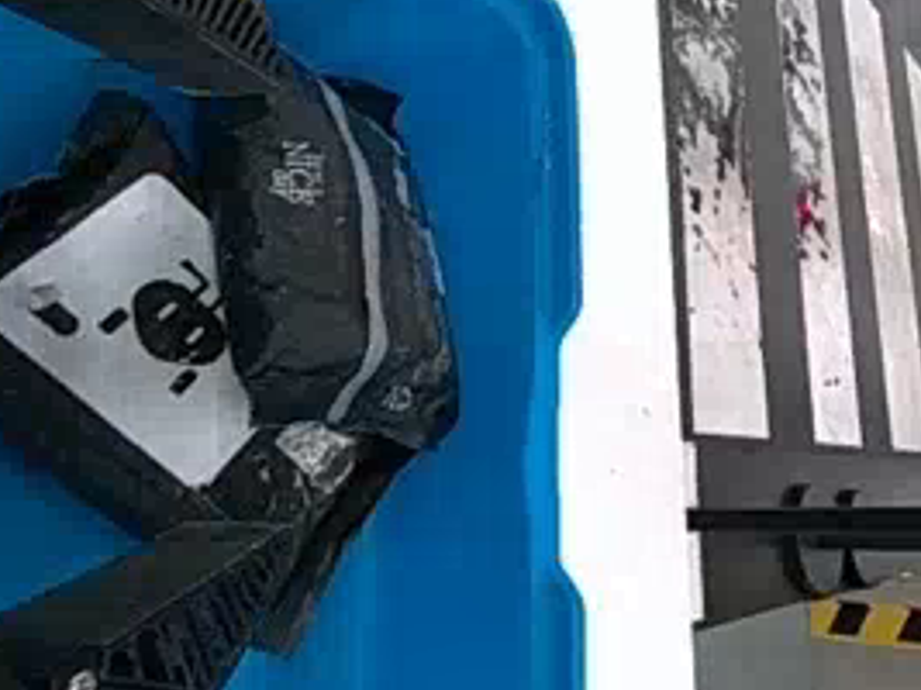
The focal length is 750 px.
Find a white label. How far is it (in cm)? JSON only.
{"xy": [105, 308], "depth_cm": 18.1}
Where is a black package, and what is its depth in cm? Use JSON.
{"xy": [325, 243], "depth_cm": 20.5}
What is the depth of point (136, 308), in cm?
18.6
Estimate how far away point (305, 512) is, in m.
0.207
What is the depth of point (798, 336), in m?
2.419
